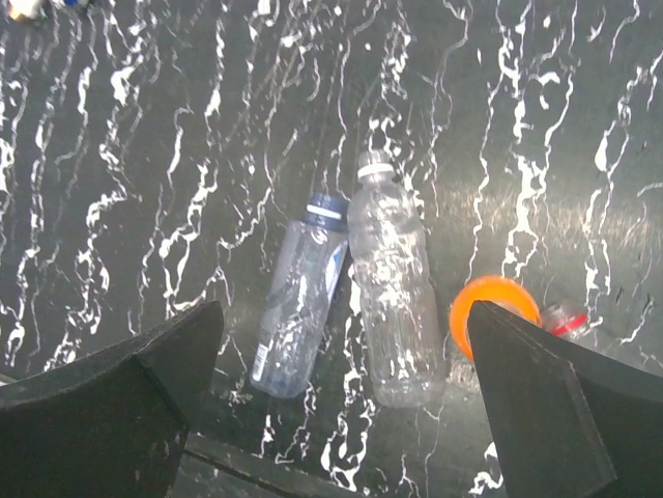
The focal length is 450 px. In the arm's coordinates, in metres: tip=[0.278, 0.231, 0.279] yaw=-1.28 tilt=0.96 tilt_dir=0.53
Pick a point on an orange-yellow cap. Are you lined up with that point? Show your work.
Orange-yellow cap: at (496, 289)
Spot straight below the gripper: (438, 288)
Gap right in the image: about 0.050 m
Gap up in the image: about 0.002 m
Image right, in the arm's axes = (cos(yaw), sin(yaw)) = (cos(-1.28), sin(-1.28)) = (0.287, -0.958)
Image up, in the arm's axes = (-sin(yaw), cos(yaw)) = (0.958, 0.287)
Move = gap right * image right + gap up * image up = 0.050 * (0.287, -0.958) + 0.002 * (0.958, 0.287) = (0.016, -0.047) m
Target = tip + move = (0.278, 0.231) + (0.016, -0.047) = (0.294, 0.184) m
Distance to move = sqrt(0.016^2 + (-0.047)^2) = 0.050 m
Lined up (within 0.02 m)? 0.050 >= 0.02, so no
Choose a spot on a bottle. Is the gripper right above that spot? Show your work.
Bottle: at (386, 232)
Spot straight below the gripper: (438, 288)
Gap right in the image: about -0.038 m
Gap up in the image: about 0.048 m
Image right, in the arm's axes = (cos(yaw), sin(yaw)) = (cos(-1.28), sin(-1.28)) = (0.287, -0.958)
Image up, in the arm's axes = (-sin(yaw), cos(yaw)) = (0.958, 0.287)
Move = gap right * image right + gap up * image up = -0.038 * (0.287, -0.958) + 0.048 * (0.958, 0.287) = (0.035, 0.050) m
Target = tip + move = (0.278, 0.231) + (0.035, 0.050) = (0.313, 0.281) m
Distance to move = sqrt(0.035^2 + 0.050^2) = 0.061 m
Lined up (within 0.02 m)? 0.061 >= 0.02, so no
